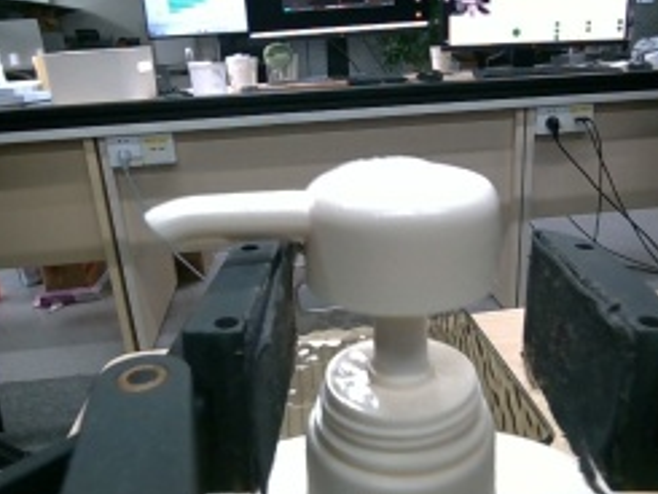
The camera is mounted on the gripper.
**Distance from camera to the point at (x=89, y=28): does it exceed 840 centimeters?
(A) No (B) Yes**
A

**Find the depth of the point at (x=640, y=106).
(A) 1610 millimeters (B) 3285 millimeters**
A

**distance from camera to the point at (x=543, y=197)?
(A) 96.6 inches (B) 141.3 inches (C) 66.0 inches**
C

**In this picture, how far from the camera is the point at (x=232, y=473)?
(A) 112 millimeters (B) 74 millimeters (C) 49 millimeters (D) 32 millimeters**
B

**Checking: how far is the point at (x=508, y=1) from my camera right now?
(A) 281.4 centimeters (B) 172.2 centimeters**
B

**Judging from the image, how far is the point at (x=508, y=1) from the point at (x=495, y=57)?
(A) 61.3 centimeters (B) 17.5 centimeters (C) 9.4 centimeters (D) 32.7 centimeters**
B

